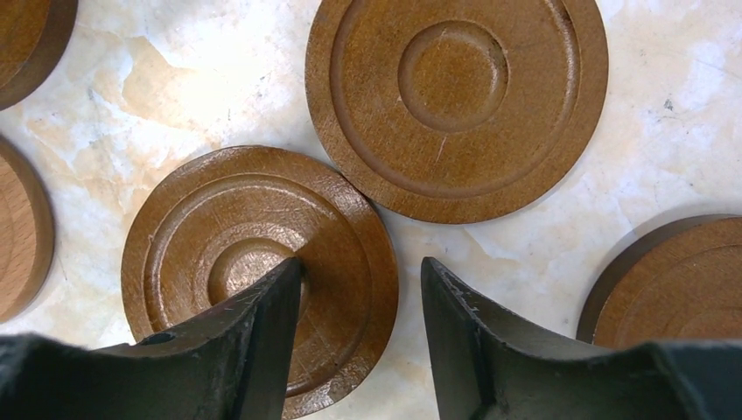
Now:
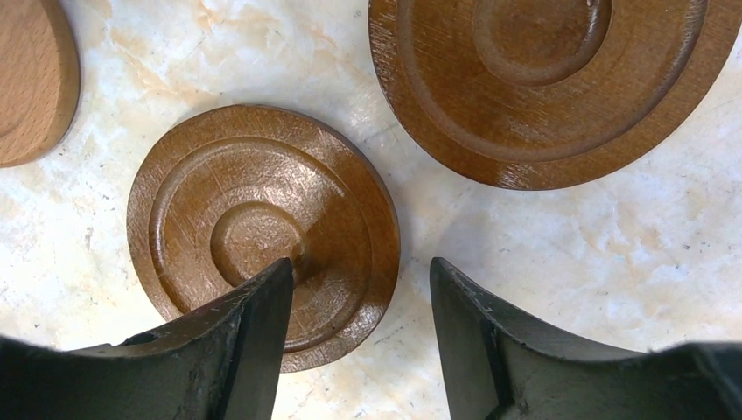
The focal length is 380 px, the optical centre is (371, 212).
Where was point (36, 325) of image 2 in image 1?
out of view
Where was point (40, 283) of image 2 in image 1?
out of view
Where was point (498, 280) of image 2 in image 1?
out of view
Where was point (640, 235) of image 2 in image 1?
out of view
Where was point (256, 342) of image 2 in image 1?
on the gripper
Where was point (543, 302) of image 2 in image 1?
out of view
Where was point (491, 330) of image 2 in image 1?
on the gripper
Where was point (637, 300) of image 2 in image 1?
out of view
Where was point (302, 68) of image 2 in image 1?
hidden
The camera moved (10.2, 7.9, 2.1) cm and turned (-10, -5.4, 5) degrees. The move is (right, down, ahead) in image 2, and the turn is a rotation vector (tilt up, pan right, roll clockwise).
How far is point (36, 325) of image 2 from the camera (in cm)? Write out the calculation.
Match in image 1: out of view, so can't triangulate
Depth ~ 18.2 cm
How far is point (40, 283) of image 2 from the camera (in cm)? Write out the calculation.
Match in image 1: out of view, so can't triangulate
Depth ~ 17.5 cm
